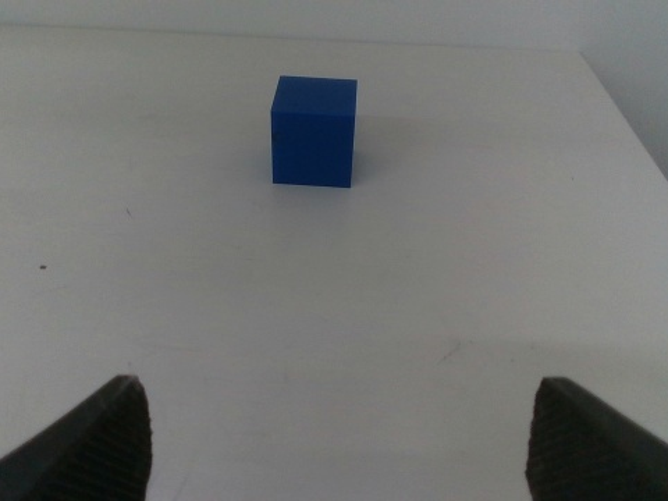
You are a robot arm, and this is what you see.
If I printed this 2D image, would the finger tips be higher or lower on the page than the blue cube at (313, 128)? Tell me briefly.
In the 2D image, the finger tips appear lower than the blue cube at (313, 128).
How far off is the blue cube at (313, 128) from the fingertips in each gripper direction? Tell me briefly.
Head 0.6cm to the left, 0.7cm up and 28.5cm forward.
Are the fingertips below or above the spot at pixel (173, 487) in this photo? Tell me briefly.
The fingertips appear above the spot at pixel (173, 487) in the photo.
